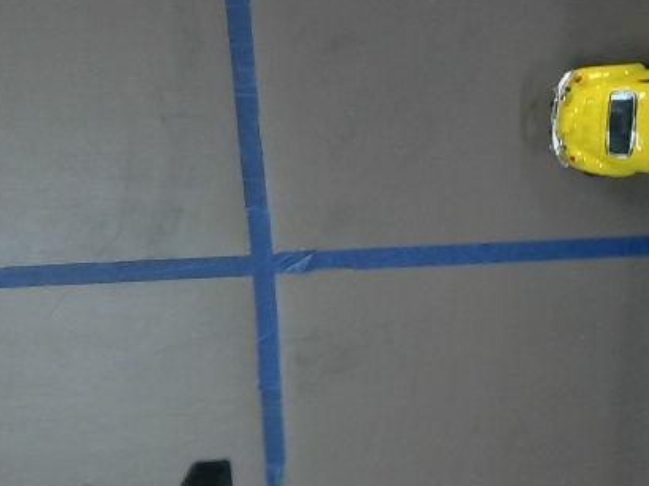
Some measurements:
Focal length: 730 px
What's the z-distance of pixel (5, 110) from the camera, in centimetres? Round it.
Roughly 33 centimeters.
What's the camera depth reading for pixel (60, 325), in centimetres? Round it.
Looks like 36 centimeters.
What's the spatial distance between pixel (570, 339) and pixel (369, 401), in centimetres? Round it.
Close to 10 centimeters.
